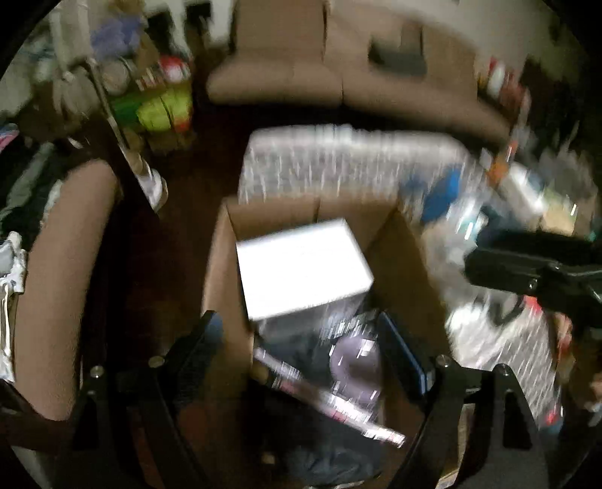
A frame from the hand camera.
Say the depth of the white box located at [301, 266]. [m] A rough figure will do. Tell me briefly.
Around 0.22 m.
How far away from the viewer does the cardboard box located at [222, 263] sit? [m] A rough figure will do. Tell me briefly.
0.20 m from the camera.
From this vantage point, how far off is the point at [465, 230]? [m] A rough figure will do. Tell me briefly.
Depth: 0.33 m.
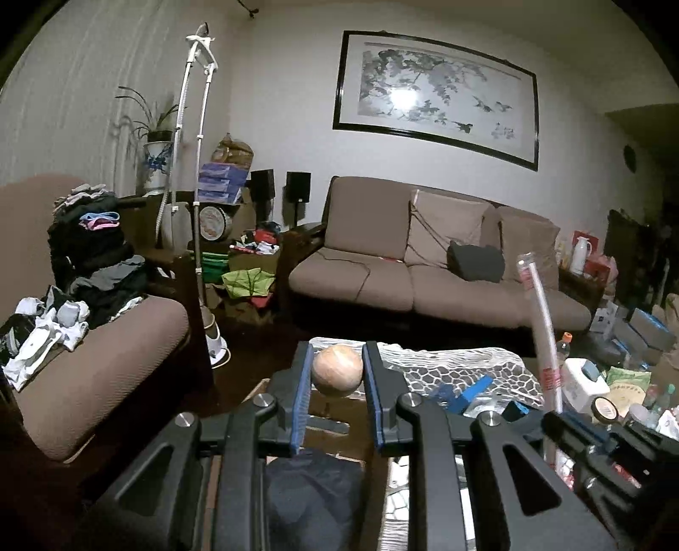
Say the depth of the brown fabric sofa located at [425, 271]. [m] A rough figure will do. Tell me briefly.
Around 1.46 m.
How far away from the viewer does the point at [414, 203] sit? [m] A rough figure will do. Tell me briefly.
1.57 m from the camera.
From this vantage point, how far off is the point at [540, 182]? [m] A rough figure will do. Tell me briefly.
Depth: 1.59 m.
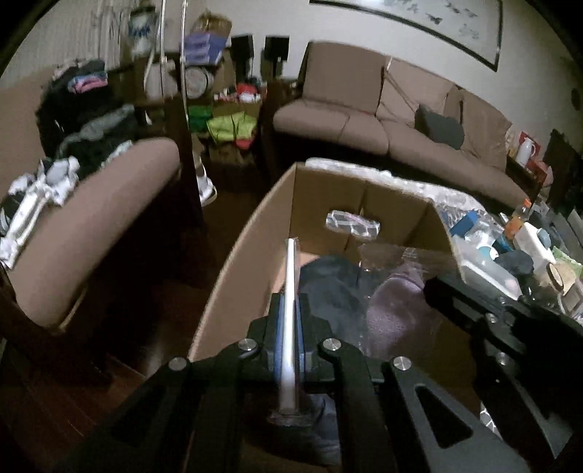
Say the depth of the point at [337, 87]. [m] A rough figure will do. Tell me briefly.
Around 1.27 m.
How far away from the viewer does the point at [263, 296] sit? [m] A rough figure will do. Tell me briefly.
0.24 m from the camera.
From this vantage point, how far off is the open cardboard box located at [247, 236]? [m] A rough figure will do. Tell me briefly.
Depth: 0.17 m.
